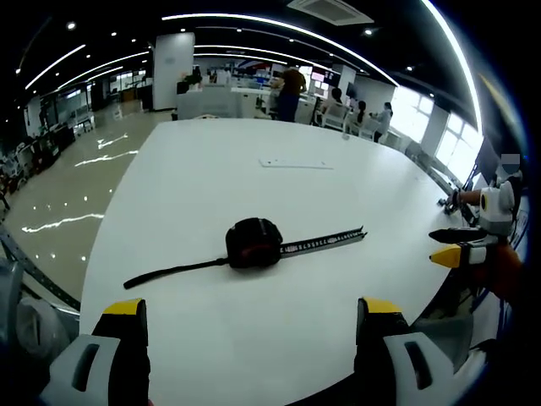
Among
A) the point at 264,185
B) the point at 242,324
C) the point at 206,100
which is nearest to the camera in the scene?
the point at 242,324

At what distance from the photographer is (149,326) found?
190 mm

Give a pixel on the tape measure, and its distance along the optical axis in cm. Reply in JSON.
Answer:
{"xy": [254, 242], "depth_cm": 25.0}

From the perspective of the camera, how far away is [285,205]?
429 millimetres

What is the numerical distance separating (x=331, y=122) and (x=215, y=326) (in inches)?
148.29

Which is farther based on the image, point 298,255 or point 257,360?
point 298,255

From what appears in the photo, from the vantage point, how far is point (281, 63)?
13.632ft

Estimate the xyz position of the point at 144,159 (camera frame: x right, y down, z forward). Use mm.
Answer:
(-399, -193, 507)

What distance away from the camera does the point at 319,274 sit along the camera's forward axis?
303 mm

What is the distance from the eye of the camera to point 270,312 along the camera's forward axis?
0.244 metres

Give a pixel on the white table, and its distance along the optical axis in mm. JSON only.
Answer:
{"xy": [212, 178], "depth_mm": 469}

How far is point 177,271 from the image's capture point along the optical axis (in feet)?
0.877

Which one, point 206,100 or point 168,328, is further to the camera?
point 206,100

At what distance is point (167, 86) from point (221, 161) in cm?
547.1

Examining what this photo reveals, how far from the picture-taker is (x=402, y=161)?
1119 millimetres

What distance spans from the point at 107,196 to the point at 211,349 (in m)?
2.137

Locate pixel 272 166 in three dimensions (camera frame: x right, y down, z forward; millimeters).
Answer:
(43, -157, 562)

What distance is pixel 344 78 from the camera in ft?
11.432

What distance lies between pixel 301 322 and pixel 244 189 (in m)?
0.334
